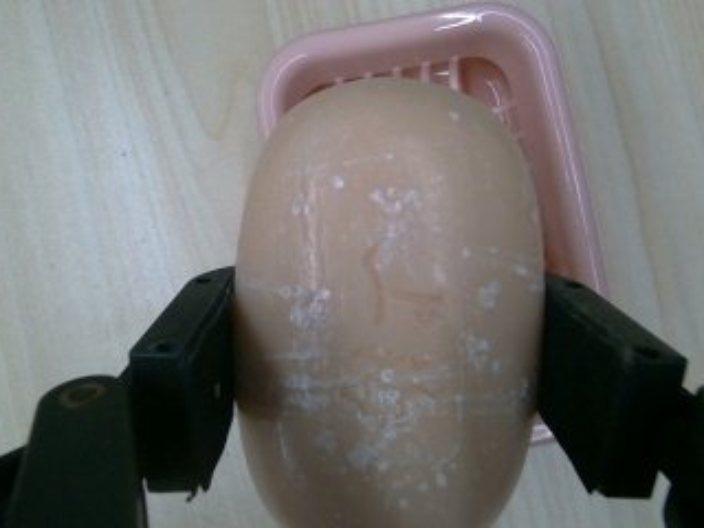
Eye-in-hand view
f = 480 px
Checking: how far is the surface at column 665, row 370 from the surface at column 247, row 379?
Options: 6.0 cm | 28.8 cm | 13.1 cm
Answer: 6.0 cm
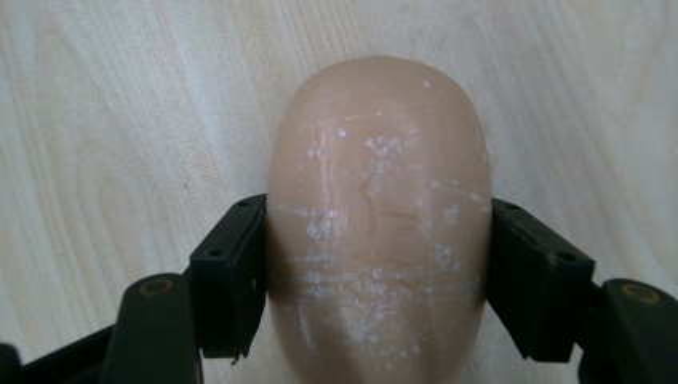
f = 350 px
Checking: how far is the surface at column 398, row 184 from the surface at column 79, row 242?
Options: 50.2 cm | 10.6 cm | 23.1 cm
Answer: 10.6 cm
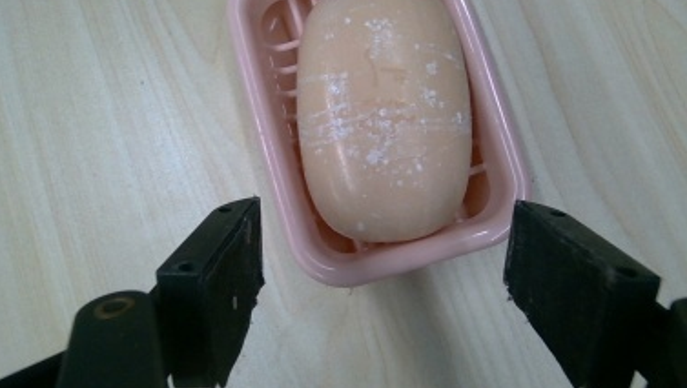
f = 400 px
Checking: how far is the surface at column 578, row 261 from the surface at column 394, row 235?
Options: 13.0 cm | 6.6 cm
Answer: 6.6 cm
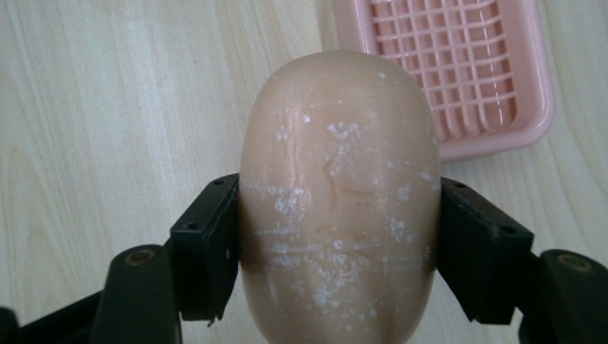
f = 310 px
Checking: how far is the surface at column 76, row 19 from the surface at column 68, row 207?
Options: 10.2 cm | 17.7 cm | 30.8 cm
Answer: 10.2 cm
